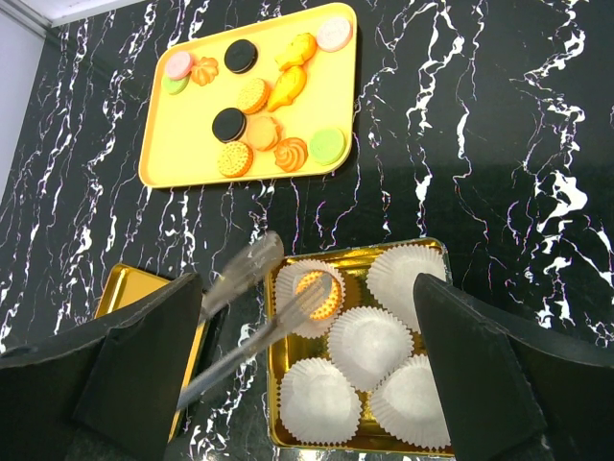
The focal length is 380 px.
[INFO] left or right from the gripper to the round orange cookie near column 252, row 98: Left
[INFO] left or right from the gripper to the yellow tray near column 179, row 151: Left
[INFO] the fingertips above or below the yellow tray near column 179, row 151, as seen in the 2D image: Below
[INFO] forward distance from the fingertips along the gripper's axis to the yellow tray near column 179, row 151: 33.8 centimetres
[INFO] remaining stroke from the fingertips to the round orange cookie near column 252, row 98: 34.8 centimetres
